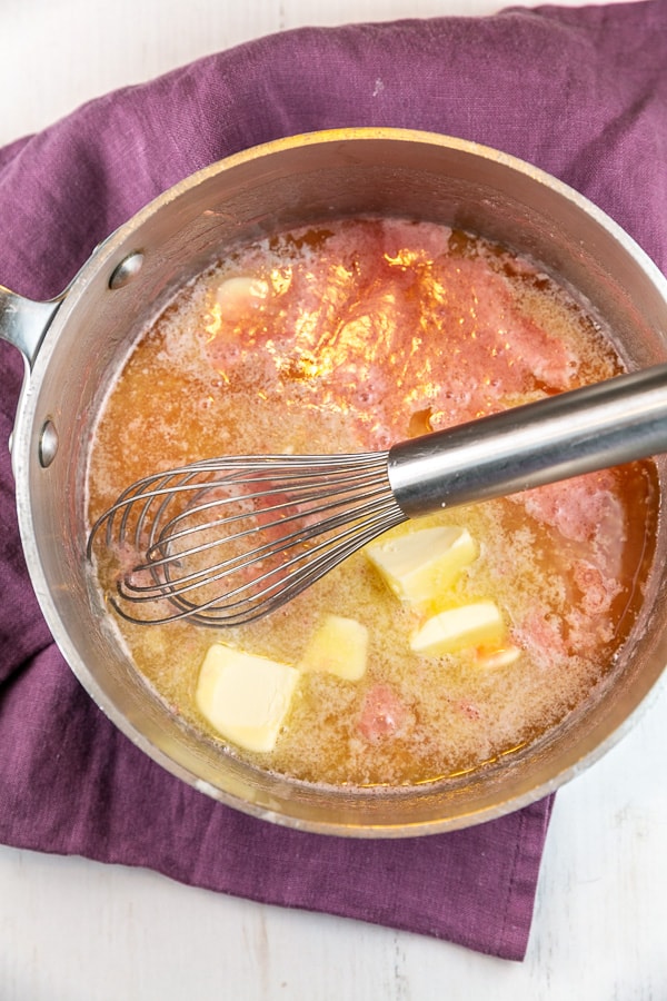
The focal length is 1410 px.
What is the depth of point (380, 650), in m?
0.43
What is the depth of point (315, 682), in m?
0.43
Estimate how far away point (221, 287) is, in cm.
46.0
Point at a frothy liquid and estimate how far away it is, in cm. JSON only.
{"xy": [378, 389], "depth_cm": 44.2}
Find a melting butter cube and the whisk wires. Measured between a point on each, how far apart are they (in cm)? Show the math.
Melting butter cube: at (245, 695), depth ≈ 42.8 cm
Whisk wires: at (239, 533), depth ≈ 42.6 cm
Offset across the image ≈ 4.9 cm
Depth offset = 42.8 - 42.6 = 0.2 cm
Total distance = sqrt(offset across the image^2 + depth offset^2) = sqrt(4.9^2 + 0.2^2) = 4.9 cm
